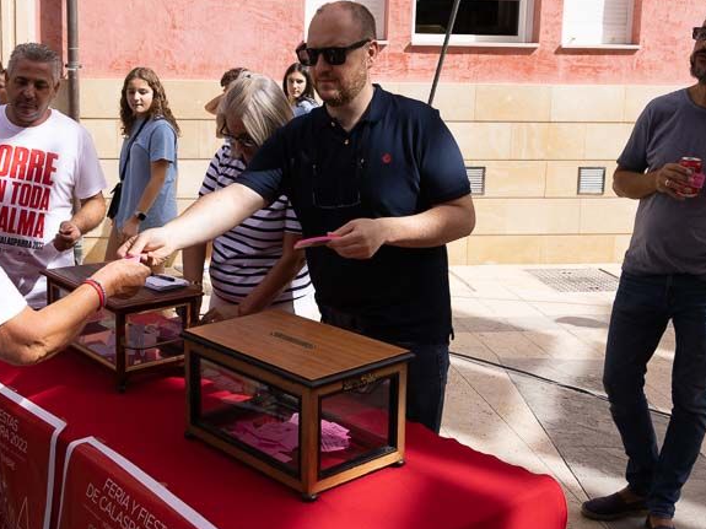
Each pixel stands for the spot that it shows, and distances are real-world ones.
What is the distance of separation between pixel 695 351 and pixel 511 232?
16.7ft

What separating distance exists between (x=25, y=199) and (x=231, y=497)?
6.90ft

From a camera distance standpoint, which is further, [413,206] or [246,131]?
[246,131]

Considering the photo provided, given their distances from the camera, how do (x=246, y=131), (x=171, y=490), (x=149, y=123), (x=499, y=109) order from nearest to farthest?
(x=171, y=490)
(x=246, y=131)
(x=149, y=123)
(x=499, y=109)

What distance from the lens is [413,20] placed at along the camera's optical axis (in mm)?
8002

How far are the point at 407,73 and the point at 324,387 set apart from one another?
21.1 feet

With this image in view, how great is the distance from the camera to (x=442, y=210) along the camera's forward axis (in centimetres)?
260

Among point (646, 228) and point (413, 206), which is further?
point (646, 228)

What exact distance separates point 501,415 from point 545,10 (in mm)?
4534

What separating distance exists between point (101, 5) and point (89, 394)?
18.5ft

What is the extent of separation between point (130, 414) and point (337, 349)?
0.64m

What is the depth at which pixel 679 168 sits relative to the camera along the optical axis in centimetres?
338

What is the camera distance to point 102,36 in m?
7.43

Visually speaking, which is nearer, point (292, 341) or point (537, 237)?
point (292, 341)

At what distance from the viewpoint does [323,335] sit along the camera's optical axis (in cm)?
225

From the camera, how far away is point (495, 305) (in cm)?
730

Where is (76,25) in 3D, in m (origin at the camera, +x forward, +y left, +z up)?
(7.29, 2.30, 1.99)

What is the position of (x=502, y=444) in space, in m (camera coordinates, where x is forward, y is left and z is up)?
(4.56, -0.73, -0.88)

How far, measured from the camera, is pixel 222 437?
217cm

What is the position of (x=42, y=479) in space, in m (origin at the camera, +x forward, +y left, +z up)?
(2.38, 0.82, -0.57)

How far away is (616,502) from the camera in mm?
3830

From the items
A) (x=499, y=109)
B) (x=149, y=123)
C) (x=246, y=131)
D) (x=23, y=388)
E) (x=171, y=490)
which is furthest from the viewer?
(x=499, y=109)

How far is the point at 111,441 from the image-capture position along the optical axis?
2.23 m
